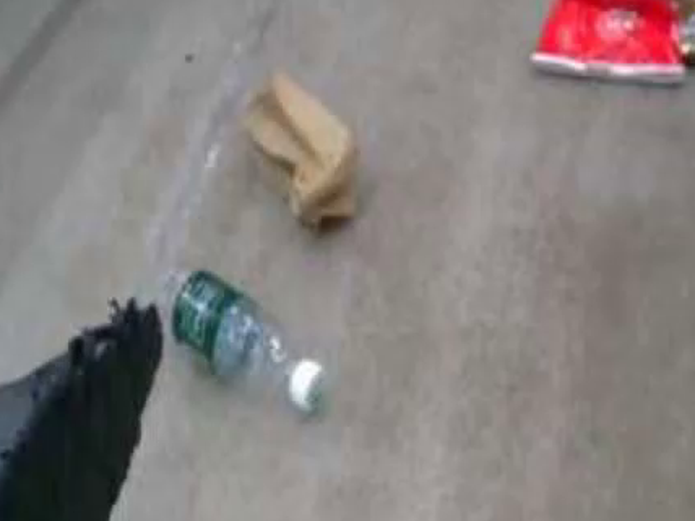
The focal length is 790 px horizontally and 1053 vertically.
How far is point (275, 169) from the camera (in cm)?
88.3
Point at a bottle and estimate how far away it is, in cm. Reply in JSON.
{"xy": [242, 338], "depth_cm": 71.2}
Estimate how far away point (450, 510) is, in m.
0.639
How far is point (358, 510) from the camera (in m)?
0.652
